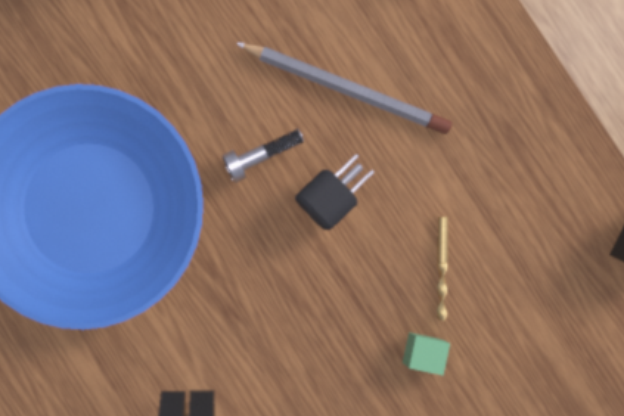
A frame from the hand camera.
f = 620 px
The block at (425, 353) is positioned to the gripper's right.
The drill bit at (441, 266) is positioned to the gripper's right.
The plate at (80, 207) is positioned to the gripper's left.
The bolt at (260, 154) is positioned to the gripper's right.
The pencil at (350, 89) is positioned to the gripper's right.
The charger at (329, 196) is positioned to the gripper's right.
